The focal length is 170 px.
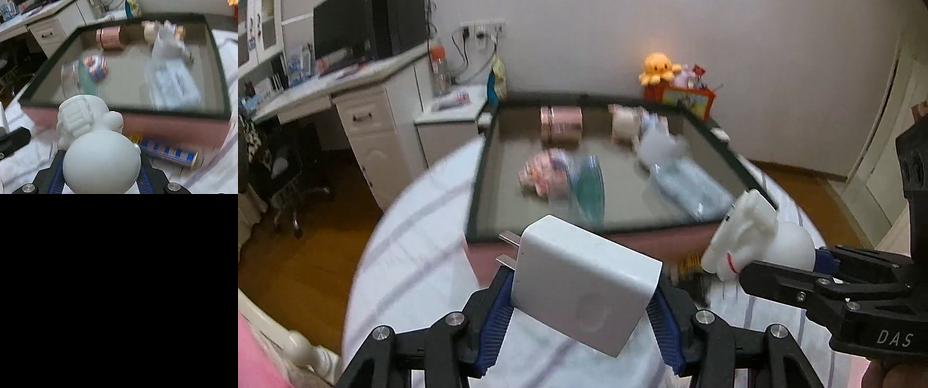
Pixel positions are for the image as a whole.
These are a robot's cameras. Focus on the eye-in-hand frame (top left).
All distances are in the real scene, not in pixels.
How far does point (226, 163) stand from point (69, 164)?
16.2cm

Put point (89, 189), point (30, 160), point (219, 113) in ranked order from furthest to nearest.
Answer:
point (30, 160), point (219, 113), point (89, 189)

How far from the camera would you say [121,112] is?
17.5 centimetres

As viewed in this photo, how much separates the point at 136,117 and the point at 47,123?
150 mm

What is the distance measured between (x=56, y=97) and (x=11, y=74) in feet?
6.07

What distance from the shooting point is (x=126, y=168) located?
8.7 centimetres

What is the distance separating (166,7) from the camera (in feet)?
3.93

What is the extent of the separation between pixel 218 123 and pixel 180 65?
0.347 ft

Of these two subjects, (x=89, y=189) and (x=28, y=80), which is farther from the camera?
(x=28, y=80)

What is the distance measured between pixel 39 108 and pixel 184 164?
19.5 cm

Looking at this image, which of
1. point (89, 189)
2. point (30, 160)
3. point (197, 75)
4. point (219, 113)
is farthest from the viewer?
point (197, 75)

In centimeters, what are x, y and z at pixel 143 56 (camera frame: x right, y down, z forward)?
(4.7, -7.5, 31.9)

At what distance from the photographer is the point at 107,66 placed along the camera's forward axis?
0.32m

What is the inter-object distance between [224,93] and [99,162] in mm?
147

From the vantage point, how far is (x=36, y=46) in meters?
2.14

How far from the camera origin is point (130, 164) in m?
0.09

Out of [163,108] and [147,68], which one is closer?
[163,108]

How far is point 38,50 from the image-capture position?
7.176 feet

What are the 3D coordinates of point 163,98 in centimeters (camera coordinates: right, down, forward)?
(5.2, 0.1, 19.8)

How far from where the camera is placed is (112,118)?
0.11 m

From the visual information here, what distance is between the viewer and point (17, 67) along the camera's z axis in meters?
1.68

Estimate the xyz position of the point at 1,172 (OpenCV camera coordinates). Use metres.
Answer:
(-0.186, 0.119, 0.212)
